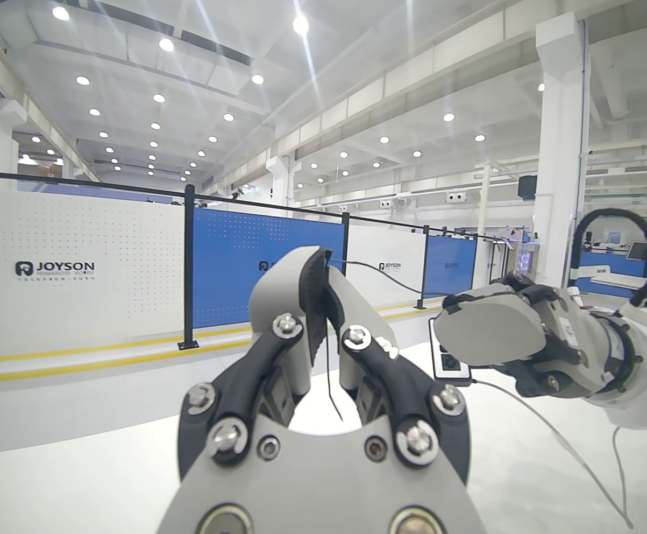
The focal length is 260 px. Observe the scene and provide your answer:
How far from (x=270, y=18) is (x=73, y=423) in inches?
209.51

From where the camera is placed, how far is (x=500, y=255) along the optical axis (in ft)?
14.09

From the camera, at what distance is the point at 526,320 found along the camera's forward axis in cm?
16.9

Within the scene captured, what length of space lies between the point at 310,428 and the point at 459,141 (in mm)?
7191

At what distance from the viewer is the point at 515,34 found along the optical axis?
10.810 ft

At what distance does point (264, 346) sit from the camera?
0.301 feet

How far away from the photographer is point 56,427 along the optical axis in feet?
3.59

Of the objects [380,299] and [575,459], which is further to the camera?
[380,299]

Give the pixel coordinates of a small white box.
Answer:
(448,364)

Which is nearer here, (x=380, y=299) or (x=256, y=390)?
(x=256, y=390)

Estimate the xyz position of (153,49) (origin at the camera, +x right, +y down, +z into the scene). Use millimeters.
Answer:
(-2898, -3698, 4076)

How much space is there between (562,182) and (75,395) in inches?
214.01

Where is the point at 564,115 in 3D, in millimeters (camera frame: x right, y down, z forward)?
(3247, -2046, 3210)

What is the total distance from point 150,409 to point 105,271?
0.91m

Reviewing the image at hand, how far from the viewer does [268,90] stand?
212.33 inches

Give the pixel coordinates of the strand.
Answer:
(380, 271)

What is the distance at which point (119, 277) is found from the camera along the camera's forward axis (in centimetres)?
162.0

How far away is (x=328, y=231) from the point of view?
7.908 ft

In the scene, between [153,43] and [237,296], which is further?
[153,43]
